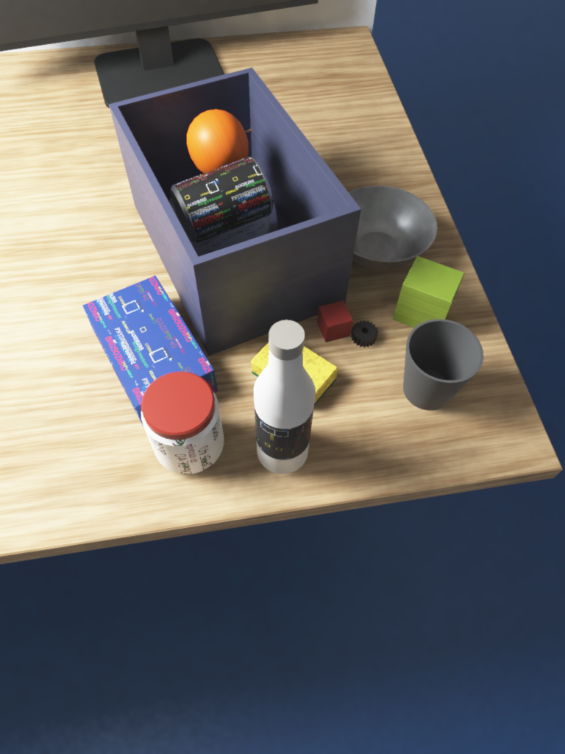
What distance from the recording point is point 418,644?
1.305 meters

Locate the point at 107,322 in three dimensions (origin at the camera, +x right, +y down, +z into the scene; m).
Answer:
(-0.213, -0.066, 0.718)

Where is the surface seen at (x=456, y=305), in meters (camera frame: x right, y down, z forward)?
(0.238, -0.097, 0.804)

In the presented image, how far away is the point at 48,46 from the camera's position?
1109mm

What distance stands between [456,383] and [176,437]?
0.306 m

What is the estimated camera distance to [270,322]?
29.82 inches

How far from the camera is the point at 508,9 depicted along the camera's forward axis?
8.934ft

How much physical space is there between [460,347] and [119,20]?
0.783m

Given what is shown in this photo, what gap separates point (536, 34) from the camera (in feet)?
8.590

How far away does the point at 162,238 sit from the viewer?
74.5cm

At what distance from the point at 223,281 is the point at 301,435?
193 millimetres

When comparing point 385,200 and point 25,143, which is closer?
point 385,200

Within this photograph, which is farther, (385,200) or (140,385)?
(385,200)

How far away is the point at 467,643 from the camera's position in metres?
1.308

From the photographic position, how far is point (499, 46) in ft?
8.402

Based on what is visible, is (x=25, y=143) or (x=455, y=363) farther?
(x=25, y=143)

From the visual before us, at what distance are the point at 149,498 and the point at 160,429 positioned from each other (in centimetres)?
11.0
